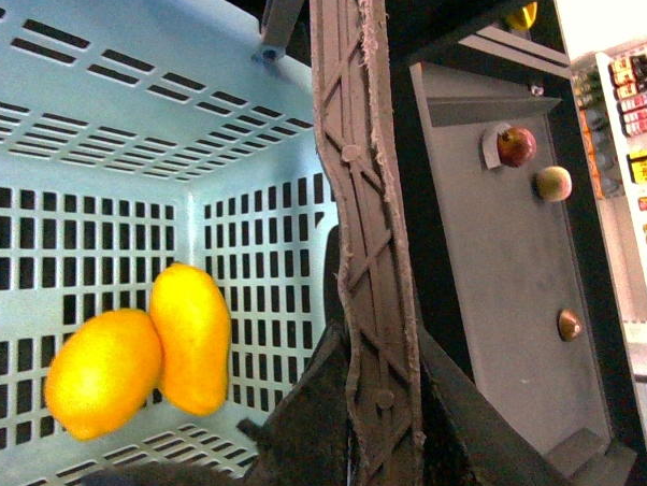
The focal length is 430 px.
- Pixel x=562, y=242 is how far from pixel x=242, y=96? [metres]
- Looks like 1.08 metres.
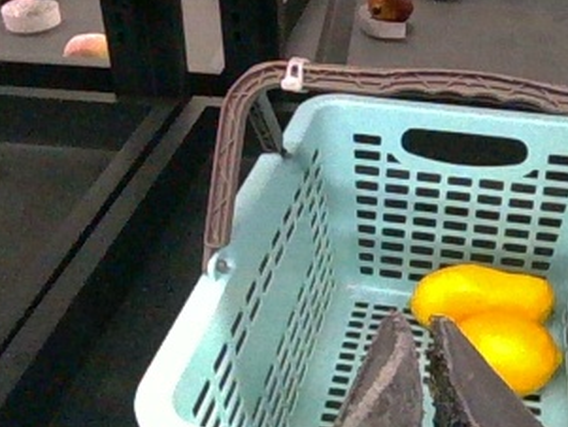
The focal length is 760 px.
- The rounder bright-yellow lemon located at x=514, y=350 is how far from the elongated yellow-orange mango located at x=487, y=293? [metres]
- Looks like 0.06 metres.
